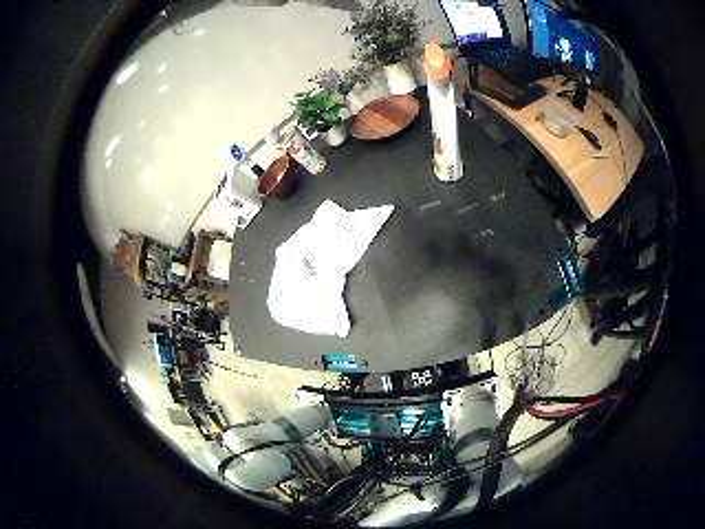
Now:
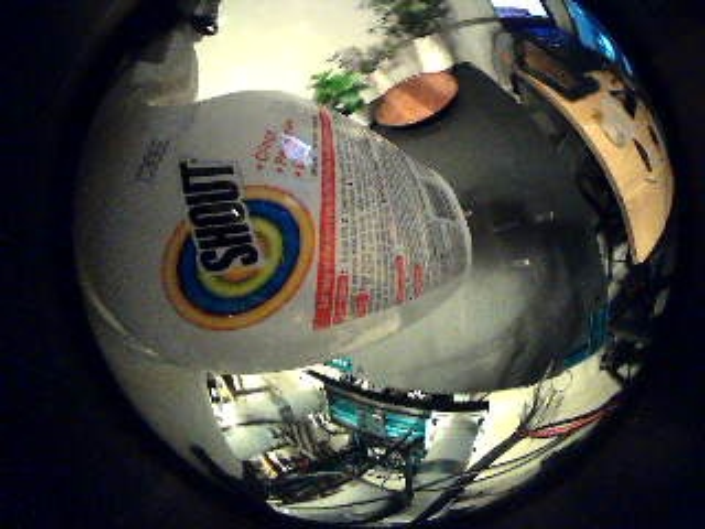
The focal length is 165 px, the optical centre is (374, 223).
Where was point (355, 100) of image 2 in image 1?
[335, 117]
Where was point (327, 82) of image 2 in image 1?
[309, 100]
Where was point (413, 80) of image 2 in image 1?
[381, 101]
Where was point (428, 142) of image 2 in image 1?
[398, 152]
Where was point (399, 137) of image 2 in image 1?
[373, 150]
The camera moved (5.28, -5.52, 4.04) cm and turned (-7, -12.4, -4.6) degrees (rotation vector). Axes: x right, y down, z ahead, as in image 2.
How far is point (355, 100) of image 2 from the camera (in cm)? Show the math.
Same point in image 1: (335, 117)
Lens distortion: too large to triangulate
Depth by eye ≈ 37.3 cm
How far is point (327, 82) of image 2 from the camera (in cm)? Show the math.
Same point in image 1: (309, 100)
Lens distortion: too large to triangulate
Depth by eye ≈ 36.6 cm
